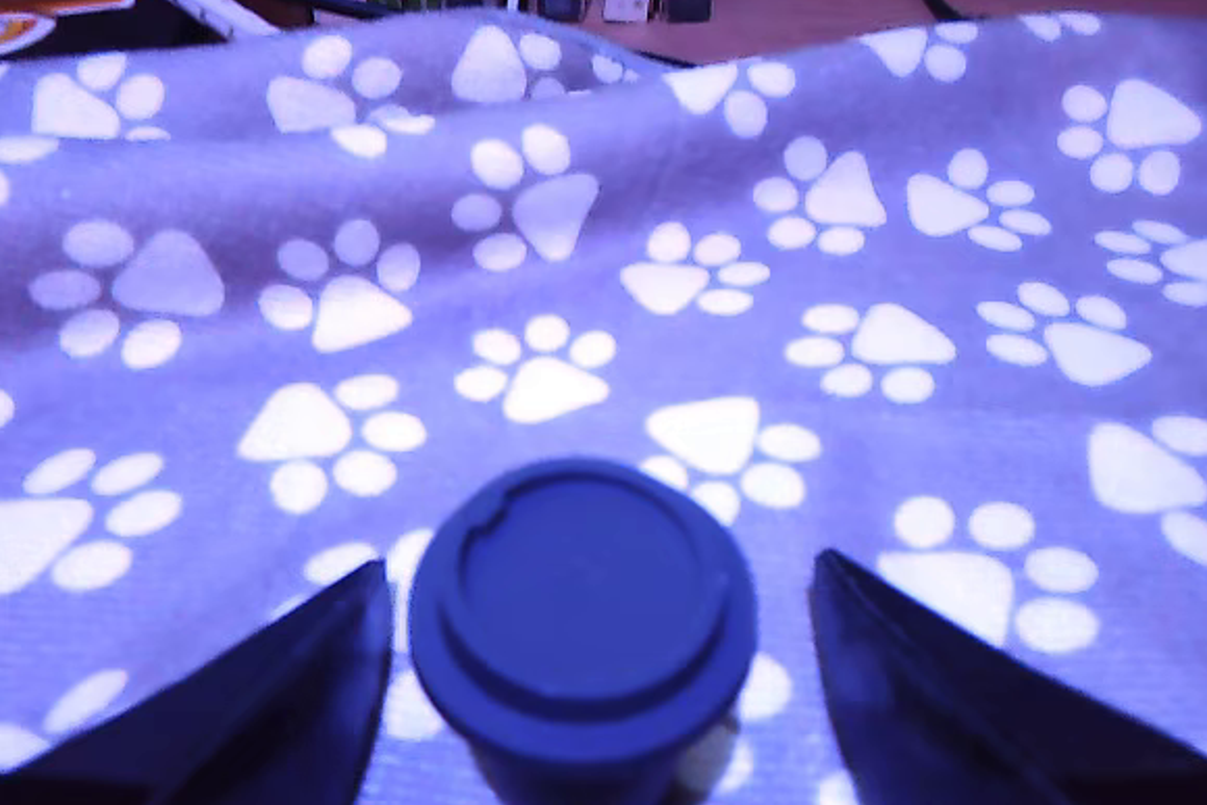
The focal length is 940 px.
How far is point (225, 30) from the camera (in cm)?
26.5
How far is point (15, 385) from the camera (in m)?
0.176
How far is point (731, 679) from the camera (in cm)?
9.1
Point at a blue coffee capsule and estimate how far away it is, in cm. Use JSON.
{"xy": [583, 602], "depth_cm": 9.3}
